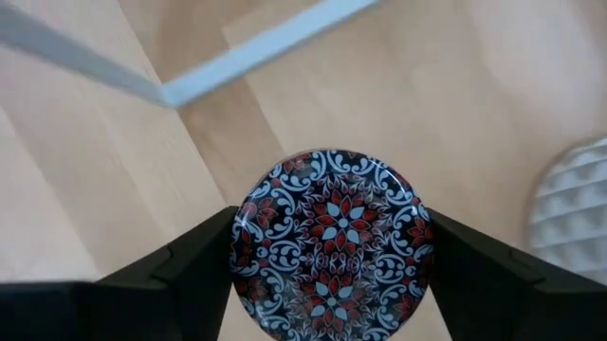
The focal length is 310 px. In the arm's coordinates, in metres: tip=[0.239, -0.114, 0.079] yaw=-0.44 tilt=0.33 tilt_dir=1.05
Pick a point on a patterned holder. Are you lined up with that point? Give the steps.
Patterned holder: at (332, 254)
Where the gripper would land: (332, 222)
Offset right in the picture ~ -0.003 m
Offset up in the picture ~ -0.005 m
Picture right, in the arm's axes = (cos(yaw), sin(yaw)) = (cos(-0.44), sin(-0.44)) = (0.905, -0.426)
Picture up, in the arm's axes = (-sin(yaw), cos(yaw)) = (0.426, 0.905)
Move = offset right * picture right + offset up * picture up = -0.003 * (0.905, -0.426) + (-0.005) * (0.426, 0.905) = (-0.005, -0.003) m
Goal = tip + move = (0.239, -0.114) + (-0.005, -0.003) = (0.234, -0.117) m
Distance to move = sqrt((-0.005)**2 + (-0.003)**2) = 0.006 m
Lined up (within 0.02 m)? 0.006 < 0.02, so yes
